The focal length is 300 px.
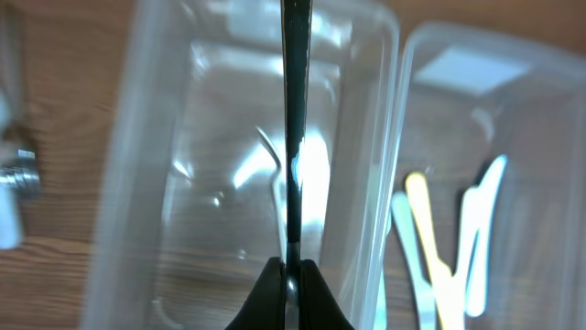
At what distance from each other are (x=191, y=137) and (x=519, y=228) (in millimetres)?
384

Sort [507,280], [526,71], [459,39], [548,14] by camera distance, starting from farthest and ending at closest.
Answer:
[548,14]
[507,280]
[526,71]
[459,39]

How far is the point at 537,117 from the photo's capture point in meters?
0.357

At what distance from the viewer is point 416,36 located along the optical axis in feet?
0.750

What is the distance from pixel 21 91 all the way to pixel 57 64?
4.0 cm

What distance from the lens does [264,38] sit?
0.925ft

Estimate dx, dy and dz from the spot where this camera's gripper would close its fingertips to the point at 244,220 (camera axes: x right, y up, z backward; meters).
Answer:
(-0.049, -0.021, -0.204)

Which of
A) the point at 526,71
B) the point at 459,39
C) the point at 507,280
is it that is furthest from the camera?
the point at 507,280

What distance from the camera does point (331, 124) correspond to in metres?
0.318

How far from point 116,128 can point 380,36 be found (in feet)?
0.837

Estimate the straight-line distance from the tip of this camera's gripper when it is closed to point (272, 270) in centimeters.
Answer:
1.4

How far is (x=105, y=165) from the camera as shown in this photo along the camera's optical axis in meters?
0.283

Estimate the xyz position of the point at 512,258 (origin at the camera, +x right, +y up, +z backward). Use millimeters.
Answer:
(253, -108, -342)

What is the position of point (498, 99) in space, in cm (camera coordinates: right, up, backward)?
(22.4, 7.3, -32.3)

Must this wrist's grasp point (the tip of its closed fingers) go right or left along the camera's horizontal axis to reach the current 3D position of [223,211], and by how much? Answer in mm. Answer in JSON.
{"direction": "left", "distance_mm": 69}

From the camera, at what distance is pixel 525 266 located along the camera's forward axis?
0.344 metres

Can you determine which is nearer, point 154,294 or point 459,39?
point 459,39

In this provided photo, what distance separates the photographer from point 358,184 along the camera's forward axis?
0.317 meters

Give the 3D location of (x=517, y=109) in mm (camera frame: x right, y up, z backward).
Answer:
(269, 68, -354)

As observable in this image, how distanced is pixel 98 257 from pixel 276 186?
0.592 feet

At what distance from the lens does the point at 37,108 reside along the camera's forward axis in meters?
0.277

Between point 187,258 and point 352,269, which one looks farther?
point 352,269

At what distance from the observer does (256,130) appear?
30.6 cm

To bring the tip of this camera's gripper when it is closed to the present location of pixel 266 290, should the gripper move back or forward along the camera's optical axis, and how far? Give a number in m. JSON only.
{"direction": "back", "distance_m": 0.025}

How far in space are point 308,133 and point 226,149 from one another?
0.086 meters

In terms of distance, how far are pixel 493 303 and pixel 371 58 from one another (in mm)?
307

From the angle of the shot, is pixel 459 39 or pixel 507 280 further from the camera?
pixel 507 280
